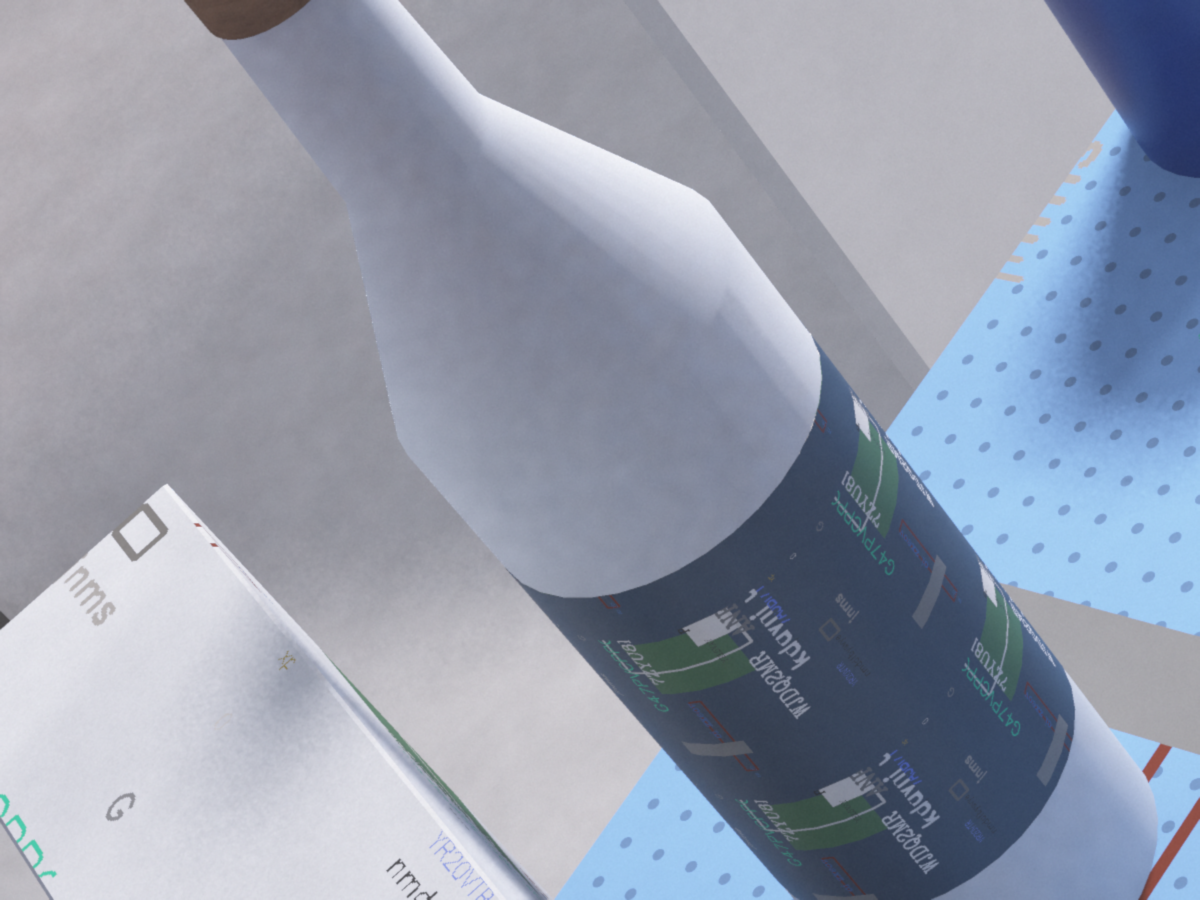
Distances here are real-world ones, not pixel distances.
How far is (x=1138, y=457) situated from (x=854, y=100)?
1.29m

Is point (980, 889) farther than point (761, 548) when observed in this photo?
Yes

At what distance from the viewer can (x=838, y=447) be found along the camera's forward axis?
0.82 m

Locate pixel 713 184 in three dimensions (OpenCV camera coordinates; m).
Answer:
(0.075, -0.176, 2.794)

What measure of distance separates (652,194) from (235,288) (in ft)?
7.36

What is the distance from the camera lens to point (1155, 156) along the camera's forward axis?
1.05 metres

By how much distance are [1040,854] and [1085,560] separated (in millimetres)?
116

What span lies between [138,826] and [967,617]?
0.19m

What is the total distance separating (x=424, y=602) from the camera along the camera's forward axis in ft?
8.76

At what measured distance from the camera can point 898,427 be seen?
3.411 ft

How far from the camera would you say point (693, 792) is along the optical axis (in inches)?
39.13

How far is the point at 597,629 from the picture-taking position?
82.5 cm

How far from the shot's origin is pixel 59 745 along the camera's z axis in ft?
2.52

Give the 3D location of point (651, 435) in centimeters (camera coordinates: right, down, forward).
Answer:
(1.0, -0.3, 78.7)

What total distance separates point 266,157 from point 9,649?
2.34 metres

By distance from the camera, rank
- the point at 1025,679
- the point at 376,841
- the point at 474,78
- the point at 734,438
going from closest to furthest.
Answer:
the point at 376,841 < the point at 734,438 < the point at 1025,679 < the point at 474,78

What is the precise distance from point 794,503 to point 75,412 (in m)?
2.26

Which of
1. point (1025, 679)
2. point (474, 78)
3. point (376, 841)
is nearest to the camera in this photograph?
point (376, 841)

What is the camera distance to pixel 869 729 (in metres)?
0.84

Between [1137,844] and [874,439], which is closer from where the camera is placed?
[874,439]

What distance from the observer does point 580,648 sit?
841 millimetres

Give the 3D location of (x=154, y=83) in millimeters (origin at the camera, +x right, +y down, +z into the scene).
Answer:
(-345, -284, 3273)

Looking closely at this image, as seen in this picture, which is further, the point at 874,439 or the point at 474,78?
the point at 474,78
